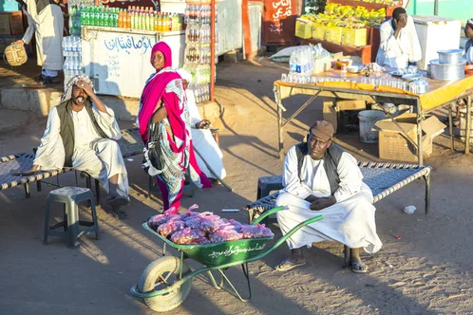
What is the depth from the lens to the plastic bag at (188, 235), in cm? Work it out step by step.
Edges: (170, 237), (206, 237)
Physical size parallel to the image plane ~ 24.6 cm
Size in pixels = 206 - 170 = 36 px
Focal length ~ 790 px
Depth = focal length * physical size / size in pixels = 790 * 24.6 / 36 = 539.8 cm
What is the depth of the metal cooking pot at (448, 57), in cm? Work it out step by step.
Edges: (438, 57), (463, 55)
Physical size parallel to the image plane ~ 28.6 cm
Size in pixels = sqrt((463 - 438)**2 + (57 - 55)**2) = 25 px
Depth = focal length * physical size / size in pixels = 790 * 28.6 / 25 = 903.8 cm
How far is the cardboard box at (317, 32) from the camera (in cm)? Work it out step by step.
Edges: (318, 23), (318, 39)
Physical size parallel to the image plane ~ 30.0 cm
Size in pixels = 39 - 23 = 16 px
Depth = focal length * physical size / size in pixels = 790 * 30.0 / 16 = 1481.2 cm
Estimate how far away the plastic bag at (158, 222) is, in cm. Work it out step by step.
Edges: (152, 229), (169, 215)
Physical size parallel to the image plane ~ 15.3 cm
Size in pixels = sqrt((169 - 152)**2 + (229 - 215)**2) = 22 px
Depth = focal length * physical size / size in pixels = 790 * 15.3 / 22 = 549.4 cm
